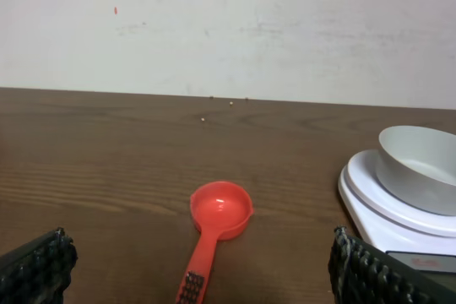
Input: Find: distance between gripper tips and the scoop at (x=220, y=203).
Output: 0.221 m
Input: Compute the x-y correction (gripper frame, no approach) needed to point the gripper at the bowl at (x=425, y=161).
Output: right by 0.271 m and down by 0.085 m
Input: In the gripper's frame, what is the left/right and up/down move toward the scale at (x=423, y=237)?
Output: right by 0.215 m and down by 0.120 m
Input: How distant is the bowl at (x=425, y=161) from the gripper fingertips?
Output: 0.363 m
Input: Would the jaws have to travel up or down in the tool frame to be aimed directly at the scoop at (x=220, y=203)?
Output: down
